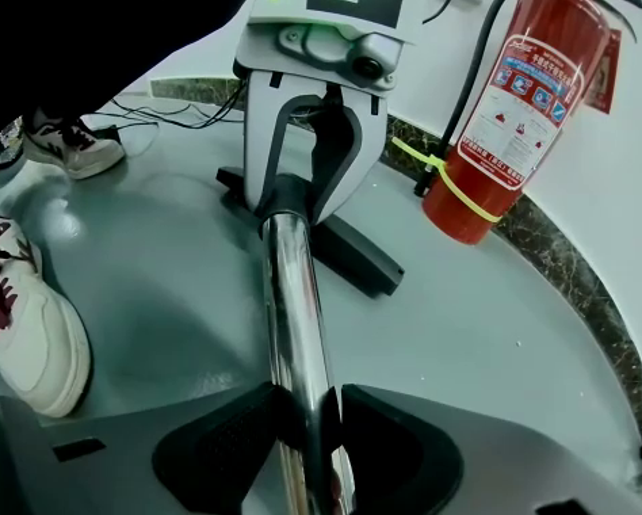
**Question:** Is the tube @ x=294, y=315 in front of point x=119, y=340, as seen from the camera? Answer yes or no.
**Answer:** Yes.

